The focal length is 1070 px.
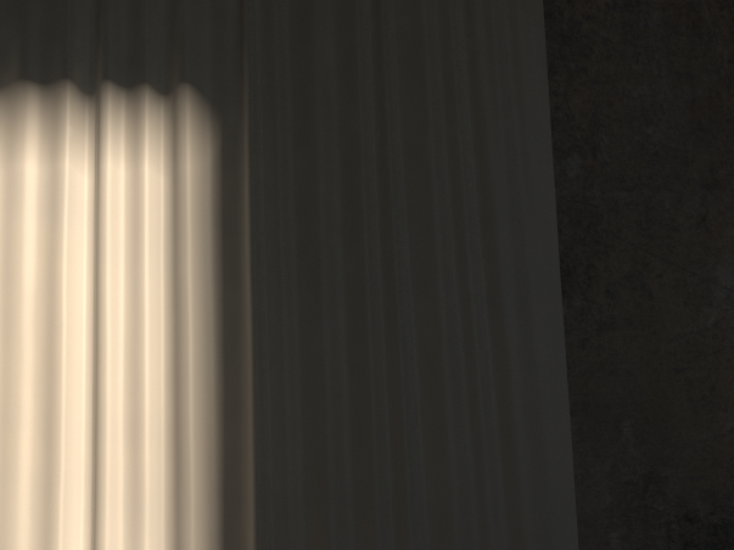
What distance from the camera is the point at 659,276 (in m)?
5.90

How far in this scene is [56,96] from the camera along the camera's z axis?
5.83 metres

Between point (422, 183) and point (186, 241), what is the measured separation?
126cm

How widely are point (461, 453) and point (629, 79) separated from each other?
246 cm

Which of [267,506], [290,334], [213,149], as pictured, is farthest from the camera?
[213,149]

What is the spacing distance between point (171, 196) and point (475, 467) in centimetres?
207

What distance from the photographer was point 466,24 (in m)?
6.20

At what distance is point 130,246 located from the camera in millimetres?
5584

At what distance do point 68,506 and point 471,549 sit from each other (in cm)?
194

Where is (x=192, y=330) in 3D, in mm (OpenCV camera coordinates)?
(-852, 278, 5395)

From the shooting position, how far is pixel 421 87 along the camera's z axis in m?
6.01

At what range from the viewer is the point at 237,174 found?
5.78 meters

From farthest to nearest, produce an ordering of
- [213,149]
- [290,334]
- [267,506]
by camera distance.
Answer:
[213,149]
[290,334]
[267,506]

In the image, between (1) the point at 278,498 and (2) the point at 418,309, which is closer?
(1) the point at 278,498

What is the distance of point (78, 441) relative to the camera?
17.2 ft

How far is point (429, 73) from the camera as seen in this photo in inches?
238

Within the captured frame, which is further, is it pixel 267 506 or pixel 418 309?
pixel 418 309

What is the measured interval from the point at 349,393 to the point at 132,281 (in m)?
1.21

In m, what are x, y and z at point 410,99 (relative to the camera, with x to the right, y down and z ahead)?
(0.24, -0.92, 6.01)

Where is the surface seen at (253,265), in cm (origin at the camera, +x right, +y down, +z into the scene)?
(-56, -4, 550)

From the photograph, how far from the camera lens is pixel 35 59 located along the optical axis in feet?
19.4

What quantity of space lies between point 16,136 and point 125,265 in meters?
0.85

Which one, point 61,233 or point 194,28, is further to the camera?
point 194,28
